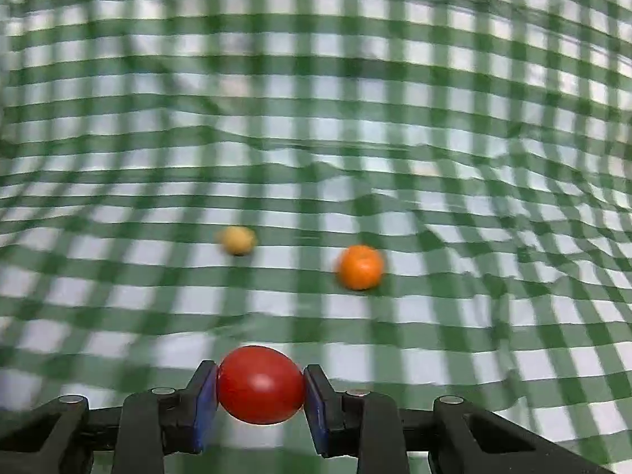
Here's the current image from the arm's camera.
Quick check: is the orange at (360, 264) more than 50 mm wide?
no
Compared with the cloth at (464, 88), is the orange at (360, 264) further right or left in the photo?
left
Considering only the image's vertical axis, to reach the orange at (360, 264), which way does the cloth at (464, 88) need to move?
down
